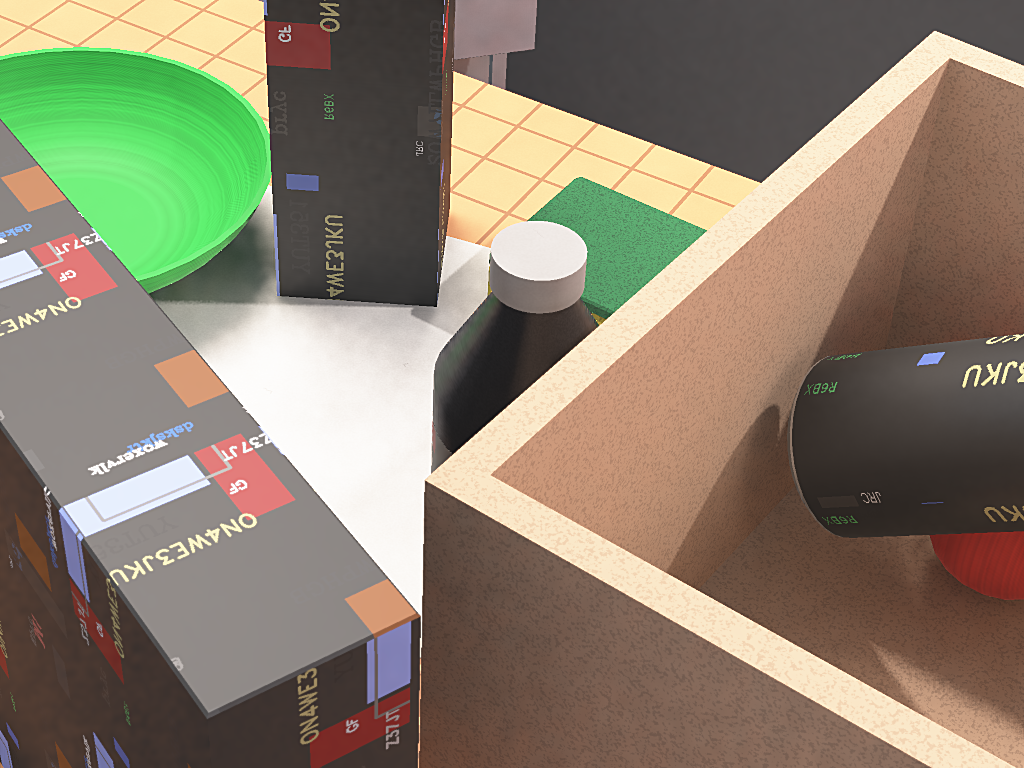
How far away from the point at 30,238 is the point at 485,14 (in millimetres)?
1252

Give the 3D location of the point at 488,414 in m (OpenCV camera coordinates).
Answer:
(-0.007, 0.010, 0.634)

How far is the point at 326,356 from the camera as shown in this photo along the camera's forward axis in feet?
2.762

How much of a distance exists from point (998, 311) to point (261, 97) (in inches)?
15.50

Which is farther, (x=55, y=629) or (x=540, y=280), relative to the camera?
(x=540, y=280)

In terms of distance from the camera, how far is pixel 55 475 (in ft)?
1.609

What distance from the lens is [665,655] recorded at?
0.525 metres

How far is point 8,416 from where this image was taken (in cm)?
50.5

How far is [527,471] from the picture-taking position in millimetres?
571

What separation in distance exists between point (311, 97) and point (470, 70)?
1.185 meters

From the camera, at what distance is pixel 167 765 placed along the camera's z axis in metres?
0.483

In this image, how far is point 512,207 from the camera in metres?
0.926

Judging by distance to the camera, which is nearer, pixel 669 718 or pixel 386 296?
pixel 669 718

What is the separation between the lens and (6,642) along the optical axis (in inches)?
23.44

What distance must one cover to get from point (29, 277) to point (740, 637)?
8.45 inches

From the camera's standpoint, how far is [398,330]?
85.6 centimetres

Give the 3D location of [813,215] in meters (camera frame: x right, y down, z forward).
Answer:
(0.101, -0.057, 0.674)

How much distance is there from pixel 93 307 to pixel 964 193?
1.163 feet

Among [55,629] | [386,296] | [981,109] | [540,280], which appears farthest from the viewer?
[386,296]

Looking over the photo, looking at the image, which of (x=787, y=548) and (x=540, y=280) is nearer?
(x=540, y=280)

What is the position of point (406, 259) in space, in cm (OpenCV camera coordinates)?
(-4.5, -5.3, 85.1)

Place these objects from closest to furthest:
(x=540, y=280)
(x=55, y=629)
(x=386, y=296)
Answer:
(x=55, y=629)
(x=540, y=280)
(x=386, y=296)

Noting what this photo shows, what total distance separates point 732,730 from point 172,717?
150mm
